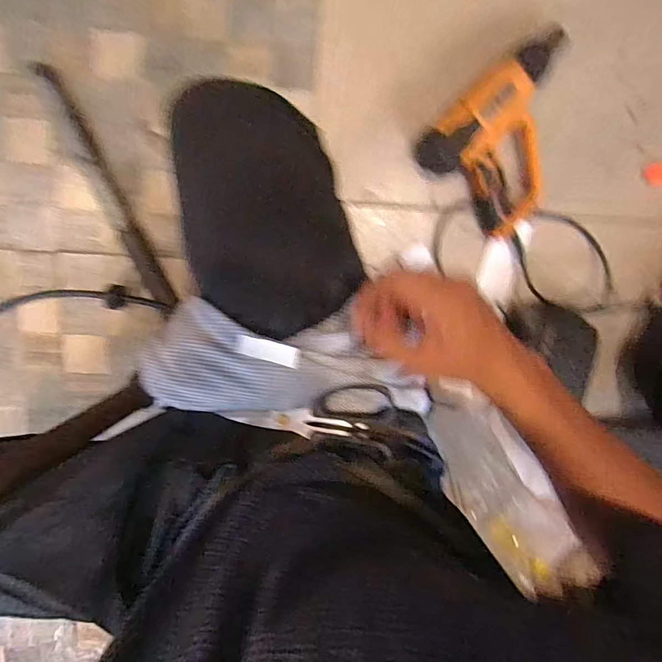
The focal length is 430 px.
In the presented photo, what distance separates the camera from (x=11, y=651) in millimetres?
794

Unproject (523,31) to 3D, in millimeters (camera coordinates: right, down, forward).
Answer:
(290, -450, 645)

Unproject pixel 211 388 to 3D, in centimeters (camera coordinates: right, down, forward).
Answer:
(-11.6, 5.6, 41.5)

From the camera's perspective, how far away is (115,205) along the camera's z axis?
0.66m

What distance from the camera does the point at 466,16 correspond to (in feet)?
2.14

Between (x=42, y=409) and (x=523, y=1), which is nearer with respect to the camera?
(x=523, y=1)

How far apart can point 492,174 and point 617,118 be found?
21.9cm

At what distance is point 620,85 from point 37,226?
0.92 meters

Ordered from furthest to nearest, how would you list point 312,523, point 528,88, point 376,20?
point 376,20
point 528,88
point 312,523

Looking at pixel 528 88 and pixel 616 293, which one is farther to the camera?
pixel 616 293

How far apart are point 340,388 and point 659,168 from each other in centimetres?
65.0

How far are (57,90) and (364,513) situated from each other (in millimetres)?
730

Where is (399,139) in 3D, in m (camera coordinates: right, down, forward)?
(0.108, -0.302, 0.675)

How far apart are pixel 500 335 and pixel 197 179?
1.048 feet

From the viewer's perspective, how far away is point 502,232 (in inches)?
26.26

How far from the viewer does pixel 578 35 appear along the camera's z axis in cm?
63.4

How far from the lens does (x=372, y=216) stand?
0.69 m

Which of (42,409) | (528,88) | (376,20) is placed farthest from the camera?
(42,409)

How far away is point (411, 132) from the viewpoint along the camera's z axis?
2.206 feet

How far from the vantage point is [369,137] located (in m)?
0.68

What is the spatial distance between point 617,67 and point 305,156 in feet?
1.78

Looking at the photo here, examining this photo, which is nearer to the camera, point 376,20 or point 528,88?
point 528,88

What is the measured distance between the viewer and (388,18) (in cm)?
65.3
